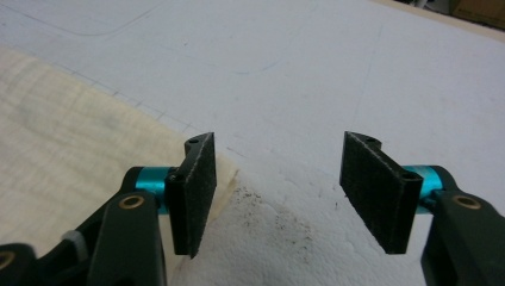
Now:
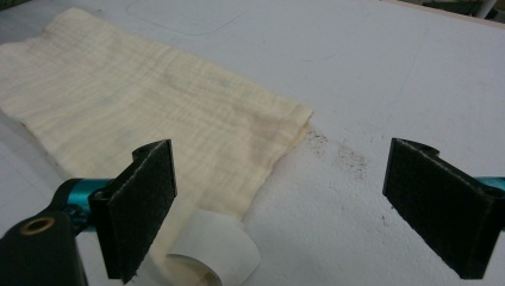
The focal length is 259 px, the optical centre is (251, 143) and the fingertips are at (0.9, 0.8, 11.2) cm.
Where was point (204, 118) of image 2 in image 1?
[75, 186]
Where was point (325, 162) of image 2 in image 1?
[258, 240]
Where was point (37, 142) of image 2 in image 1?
out of view
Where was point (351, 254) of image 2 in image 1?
out of view
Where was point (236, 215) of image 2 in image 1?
out of view
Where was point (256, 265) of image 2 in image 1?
out of view
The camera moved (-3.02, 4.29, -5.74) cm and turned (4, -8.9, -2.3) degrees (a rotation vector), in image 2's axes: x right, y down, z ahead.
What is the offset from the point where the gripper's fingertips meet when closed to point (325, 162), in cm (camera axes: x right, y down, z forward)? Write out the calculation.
Match in image 1: (258, 240)
Lens distortion: small
Corrected for the turn = (258, 240) rotated by (-4, 8.9, 2.3) degrees = (295, 264)
Parallax in y = 264 - 162 = 102 px
Pixels from centre = 264 - 143 = 121 px
Depth = (focal length * move down - pixels from centre * move ahead) / parallax = (259 * 4.29 - 121 * (-5.74)) / 102 = (1111.11 - (-694.54)) / 102 = 1805.65 / 102 = 17.7 cm
Right of the camera = (x - centre x) * depth / focal length = (325 - 251) * 17.7 / 259 = 5.1 cm
Down from the camera = (y - centre y) * depth / focal length = (162 - 143) * 17.7 / 259 = 1.3 cm
From the fingertips = (right, down, depth) - fingertips = (5.1, 1.3, 17.7) - (0.9, 0.8, 11.2) = (4.2, 0.5, 6.5) cm
If I closed now, would that point be between the fingertips? no
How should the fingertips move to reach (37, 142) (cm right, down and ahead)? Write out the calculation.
Match in image 1: out of view, so can't triangulate
Depth by eye ≈ 18.9 cm
Right of the camera ≈ -15.8 cm
Down from the camera ≈ -0.1 cm
From the fingertips = (right, down, depth) - fingertips = (-15.8, -0.1, 18.9) - (0.9, 0.8, 11.2) = (-16.7, -0.9, 7.7) cm
If I closed now, would that point be between the fingertips? no
